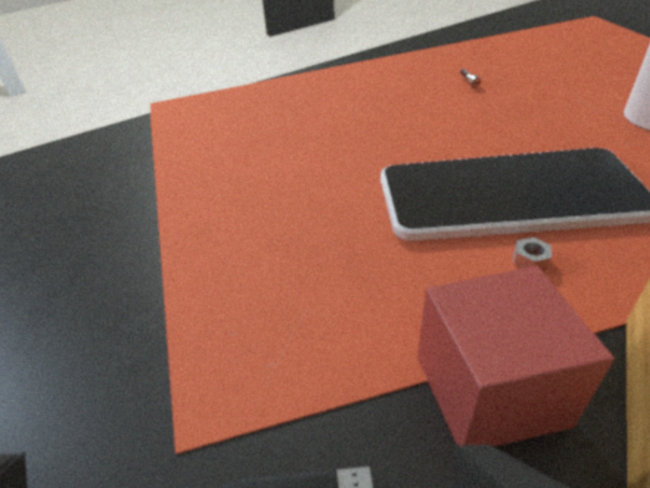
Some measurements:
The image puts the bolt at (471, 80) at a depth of 41.2 cm.
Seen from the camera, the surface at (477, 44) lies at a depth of 49.1 cm.
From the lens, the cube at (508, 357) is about 16.0 cm away.
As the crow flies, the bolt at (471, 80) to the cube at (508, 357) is 31.1 cm.
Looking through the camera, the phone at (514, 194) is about 28.8 cm away.
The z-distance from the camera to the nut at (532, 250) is 26.0 cm.
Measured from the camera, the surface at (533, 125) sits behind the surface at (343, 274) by 10.7 cm.
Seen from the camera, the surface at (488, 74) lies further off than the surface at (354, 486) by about 27.0 cm.
